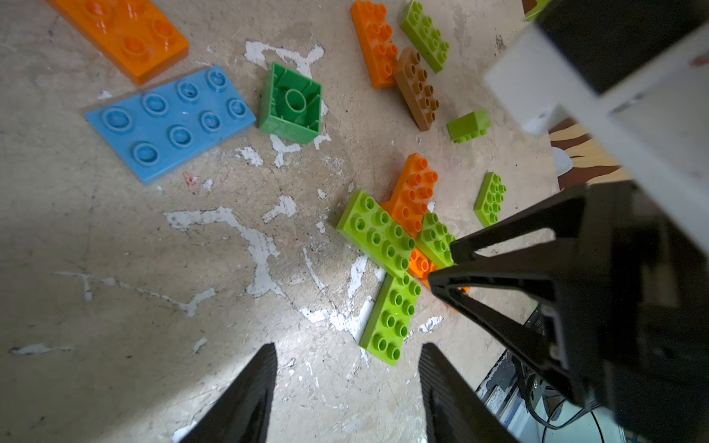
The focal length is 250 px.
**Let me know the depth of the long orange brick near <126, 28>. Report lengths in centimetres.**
11.2

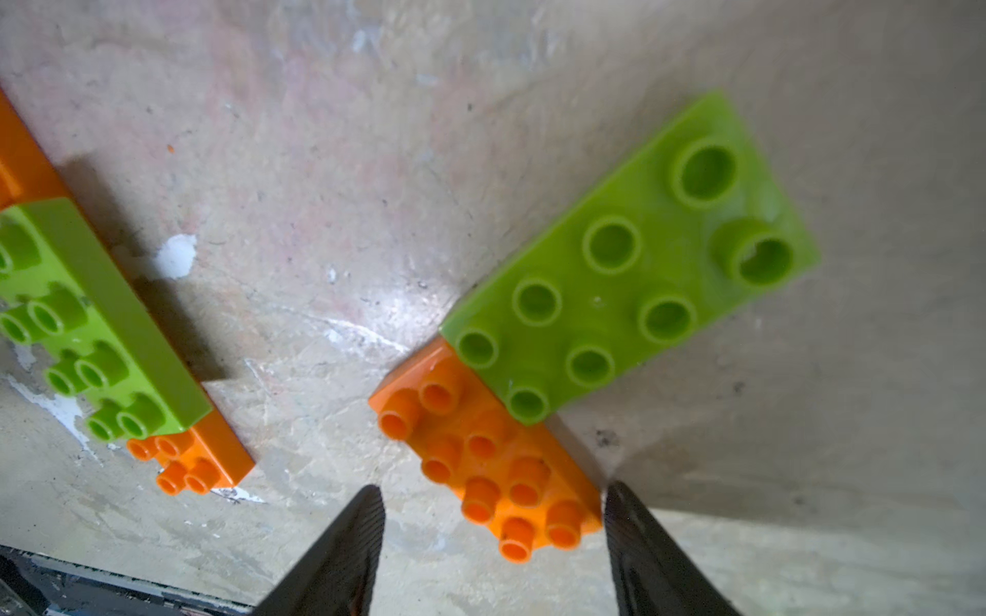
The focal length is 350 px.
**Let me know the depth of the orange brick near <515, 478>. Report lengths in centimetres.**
8.5

